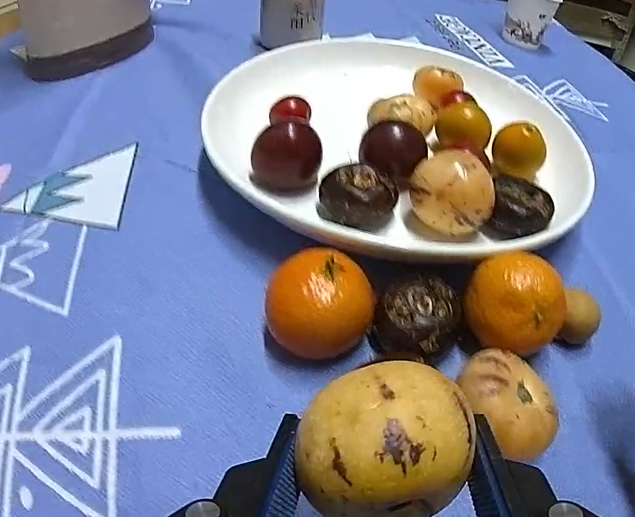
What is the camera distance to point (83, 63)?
1.342 feet

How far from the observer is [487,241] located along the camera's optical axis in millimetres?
240

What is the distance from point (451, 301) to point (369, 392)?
113mm

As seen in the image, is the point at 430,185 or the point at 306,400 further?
the point at 430,185

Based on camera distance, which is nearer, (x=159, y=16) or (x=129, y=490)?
(x=129, y=490)

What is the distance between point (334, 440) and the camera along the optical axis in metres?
0.088

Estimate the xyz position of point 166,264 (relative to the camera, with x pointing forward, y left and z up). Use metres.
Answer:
(0.233, 0.080, -0.002)

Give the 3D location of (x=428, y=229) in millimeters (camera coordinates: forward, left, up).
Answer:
(245, -60, 16)

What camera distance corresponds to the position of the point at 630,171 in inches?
12.91

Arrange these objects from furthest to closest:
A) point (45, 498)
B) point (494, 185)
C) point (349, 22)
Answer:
point (349, 22) → point (494, 185) → point (45, 498)

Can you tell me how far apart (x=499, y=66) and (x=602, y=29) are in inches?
52.37

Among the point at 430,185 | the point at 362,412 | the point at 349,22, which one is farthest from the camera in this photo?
the point at 349,22

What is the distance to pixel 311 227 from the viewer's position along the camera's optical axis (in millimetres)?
204

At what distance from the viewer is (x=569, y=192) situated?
0.849 ft

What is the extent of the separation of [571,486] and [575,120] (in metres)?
0.355

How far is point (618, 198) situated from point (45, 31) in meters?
0.560

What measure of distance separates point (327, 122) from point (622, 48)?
180.4 centimetres

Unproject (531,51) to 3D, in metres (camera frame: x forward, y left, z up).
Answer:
(0.508, -0.266, 0.279)

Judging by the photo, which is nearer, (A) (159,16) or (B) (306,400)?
(B) (306,400)

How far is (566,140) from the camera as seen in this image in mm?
291

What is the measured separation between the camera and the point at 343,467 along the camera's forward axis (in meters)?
0.084

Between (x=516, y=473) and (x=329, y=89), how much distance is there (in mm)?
327

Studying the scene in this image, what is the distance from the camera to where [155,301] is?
21.6 cm
